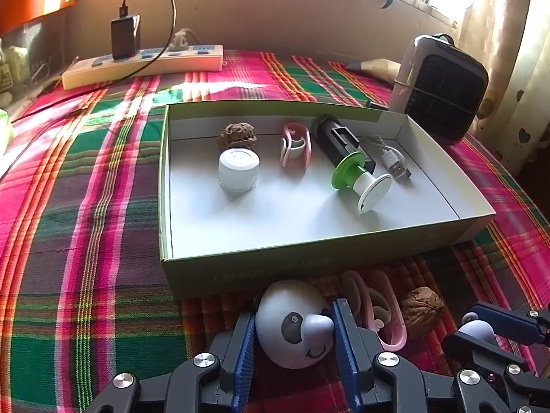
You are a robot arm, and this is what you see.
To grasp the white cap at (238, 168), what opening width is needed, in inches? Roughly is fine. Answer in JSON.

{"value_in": 1}

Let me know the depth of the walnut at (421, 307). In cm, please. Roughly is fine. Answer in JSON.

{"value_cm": 12}

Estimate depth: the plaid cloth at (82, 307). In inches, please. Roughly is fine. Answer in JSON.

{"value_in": 4}

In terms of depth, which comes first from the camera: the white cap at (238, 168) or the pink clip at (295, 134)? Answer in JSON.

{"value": "white cap"}

